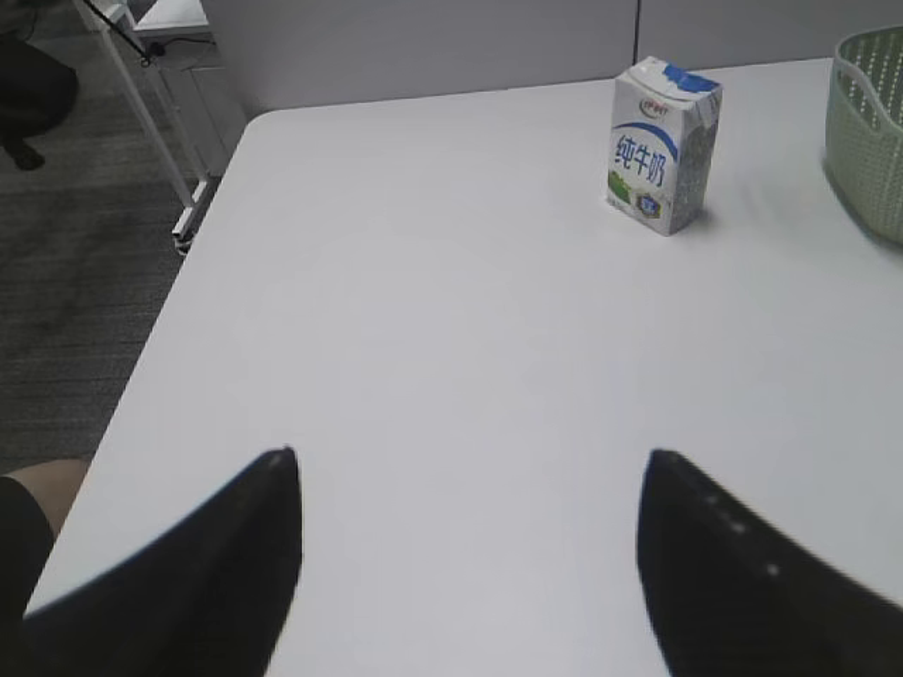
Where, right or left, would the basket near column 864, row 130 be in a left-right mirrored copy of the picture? left
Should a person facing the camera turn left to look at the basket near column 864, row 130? yes
